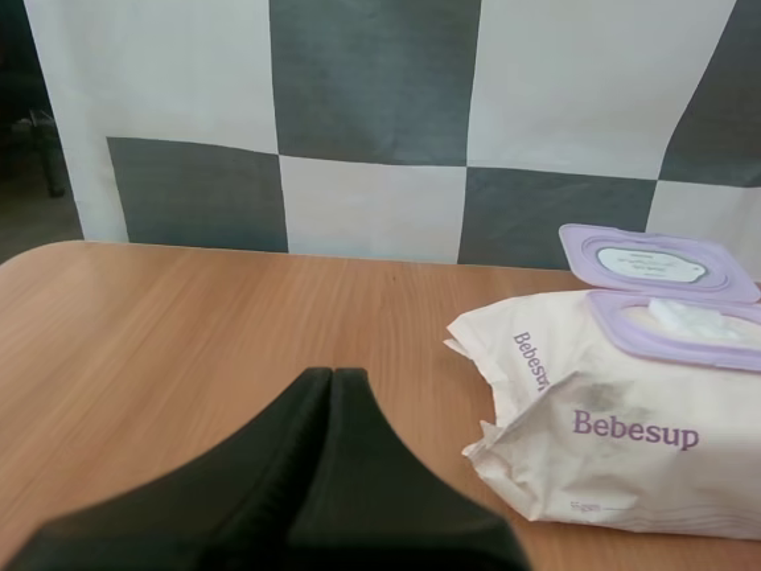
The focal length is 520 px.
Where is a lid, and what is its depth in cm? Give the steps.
Location: (661, 266)
Opposite edges: (565, 253), (747, 277)
Apparent span = √((747 - 565)² + (277 - 253)²) = 184 px
Actual span ≈ 11.1 cm
Depth = focal length · actual span / apparent span = 520 · 11.1 / 184 = 31.4 cm
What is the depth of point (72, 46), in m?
0.40
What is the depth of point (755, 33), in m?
0.33
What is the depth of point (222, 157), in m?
0.43
